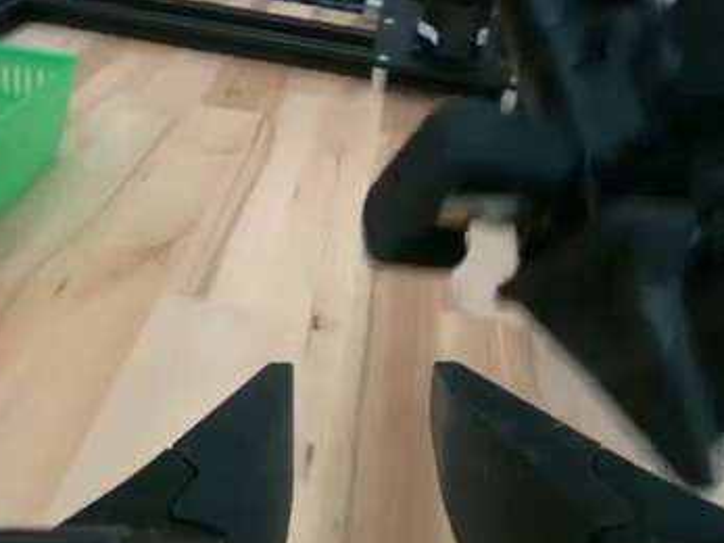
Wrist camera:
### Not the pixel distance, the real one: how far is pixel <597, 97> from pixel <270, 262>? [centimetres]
~18.6 cm.

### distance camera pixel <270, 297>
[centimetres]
~32.0 cm.

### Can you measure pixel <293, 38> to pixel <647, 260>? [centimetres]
~45.8 cm.

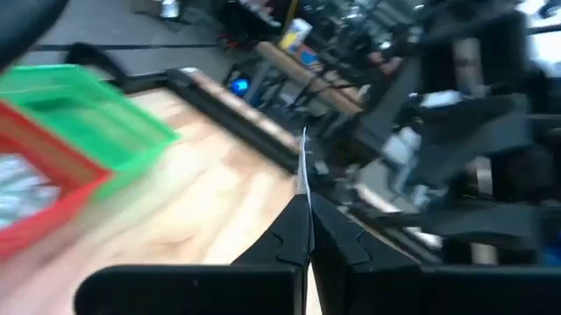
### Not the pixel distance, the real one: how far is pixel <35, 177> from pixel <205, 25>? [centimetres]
~468.7 cm.

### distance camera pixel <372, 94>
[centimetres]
~50.2 cm.

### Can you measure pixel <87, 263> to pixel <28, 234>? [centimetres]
~5.0 cm.

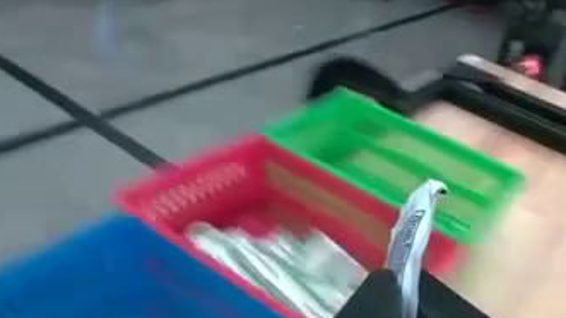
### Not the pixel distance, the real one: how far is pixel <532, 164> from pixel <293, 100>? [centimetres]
~210.7 cm.

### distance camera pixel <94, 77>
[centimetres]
~247.2 cm.

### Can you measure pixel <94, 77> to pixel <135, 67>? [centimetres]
~20.9 cm.

